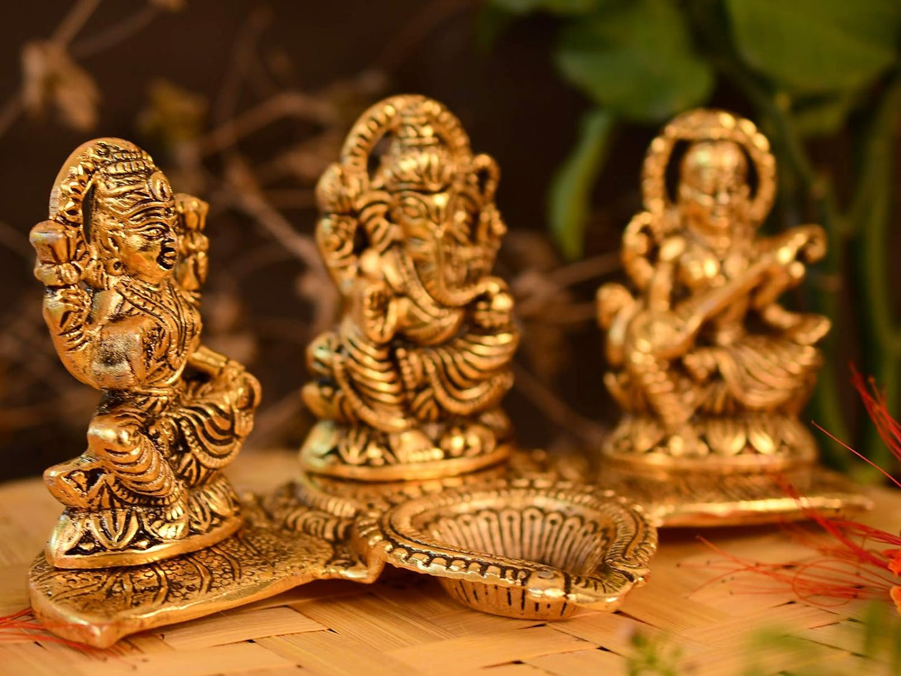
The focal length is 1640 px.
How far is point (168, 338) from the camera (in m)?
0.33
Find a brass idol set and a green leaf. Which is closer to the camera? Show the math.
Brass idol set: pixel (420, 386), depth ≈ 36.5 cm
Green leaf: pixel (578, 184), depth ≈ 45.3 cm
Compare the depths: 36.5 < 45.3
Closer: brass idol set
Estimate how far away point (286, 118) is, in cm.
48.6
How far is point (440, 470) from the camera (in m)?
0.36
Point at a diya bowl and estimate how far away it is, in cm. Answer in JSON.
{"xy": [518, 546], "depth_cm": 34.7}
